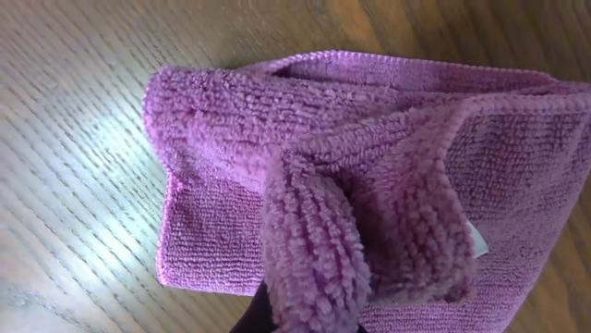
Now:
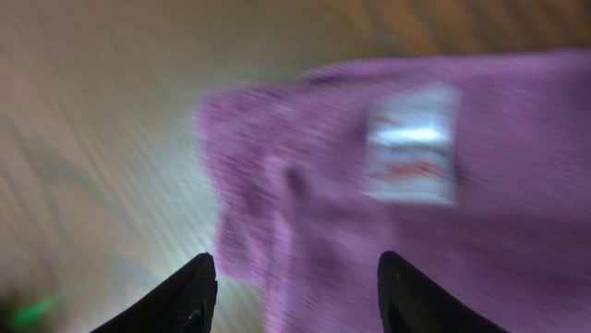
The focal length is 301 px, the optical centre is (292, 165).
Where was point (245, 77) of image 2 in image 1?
[153, 34]
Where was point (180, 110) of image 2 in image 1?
[62, 74]
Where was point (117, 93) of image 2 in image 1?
out of view
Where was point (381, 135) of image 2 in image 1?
moved
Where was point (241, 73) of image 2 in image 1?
[148, 29]
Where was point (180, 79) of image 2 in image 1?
[58, 31]
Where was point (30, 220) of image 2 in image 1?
out of view
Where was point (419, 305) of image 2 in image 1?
on the gripper
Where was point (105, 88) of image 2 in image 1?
out of view
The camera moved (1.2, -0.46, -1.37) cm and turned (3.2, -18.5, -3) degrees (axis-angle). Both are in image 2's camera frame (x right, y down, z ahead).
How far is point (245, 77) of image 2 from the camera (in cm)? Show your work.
Same point in image 1: (153, 34)
Lens distortion: small
Without the rotation = (153, 34) rotated by (-3.2, 18.5, 3) degrees = (266, 60)
Disparity in x = 266 - 245 = 21 px
Pixels from centre = 266 - 292 = -26 px
Depth = (focal length * move right - pixels from centre * move ahead) / disparity = (301 * 1.2 - (-26) * (-1.37)) / 21 = (361.2 - 35.62) / 21 = 325.58 / 21 = 15.5 cm
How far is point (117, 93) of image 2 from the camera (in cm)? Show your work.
Same point in image 1: out of view, so can't triangulate
Depth ≈ 18.2 cm
